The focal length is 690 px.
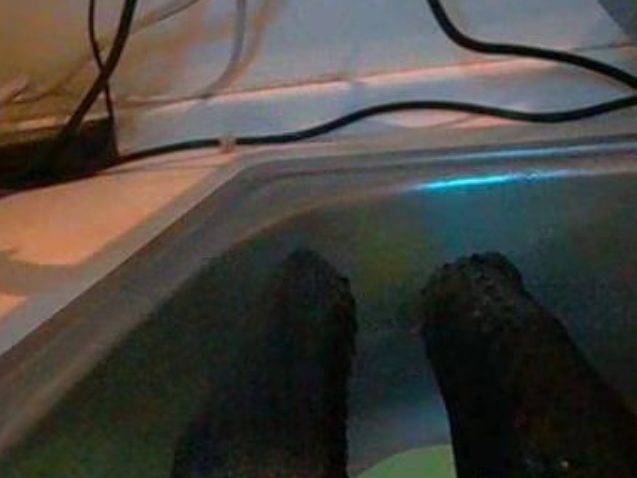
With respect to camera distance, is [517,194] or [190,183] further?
[190,183]

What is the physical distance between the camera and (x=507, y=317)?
78mm

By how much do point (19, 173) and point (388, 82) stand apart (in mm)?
275

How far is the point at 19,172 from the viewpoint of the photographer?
49.7cm

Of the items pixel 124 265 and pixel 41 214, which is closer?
pixel 124 265

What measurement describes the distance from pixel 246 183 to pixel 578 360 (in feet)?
1.124

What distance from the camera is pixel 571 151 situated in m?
0.352

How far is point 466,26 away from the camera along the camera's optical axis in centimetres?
41.0

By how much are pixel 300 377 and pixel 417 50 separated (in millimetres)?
393

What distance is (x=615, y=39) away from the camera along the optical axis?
385mm

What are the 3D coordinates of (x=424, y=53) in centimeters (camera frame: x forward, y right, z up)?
(43.3, 6.8, 11.9)

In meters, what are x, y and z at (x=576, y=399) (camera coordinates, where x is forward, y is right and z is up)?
(0.065, 0.025, -0.016)

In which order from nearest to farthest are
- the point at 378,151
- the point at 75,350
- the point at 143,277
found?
the point at 75,350 → the point at 143,277 → the point at 378,151

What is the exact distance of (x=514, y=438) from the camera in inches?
2.57

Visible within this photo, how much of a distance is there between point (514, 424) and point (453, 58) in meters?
0.391

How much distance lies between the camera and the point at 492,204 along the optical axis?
1.172 feet

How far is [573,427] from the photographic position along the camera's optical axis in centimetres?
6.2

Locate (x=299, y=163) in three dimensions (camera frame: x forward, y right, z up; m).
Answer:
(0.416, -0.012, 0.046)

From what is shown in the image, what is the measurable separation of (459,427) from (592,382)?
0.018m

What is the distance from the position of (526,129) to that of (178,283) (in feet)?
0.739

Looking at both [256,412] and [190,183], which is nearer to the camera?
[256,412]

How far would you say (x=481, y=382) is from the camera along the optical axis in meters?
0.075

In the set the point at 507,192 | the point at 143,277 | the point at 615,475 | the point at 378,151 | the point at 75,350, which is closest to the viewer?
the point at 615,475
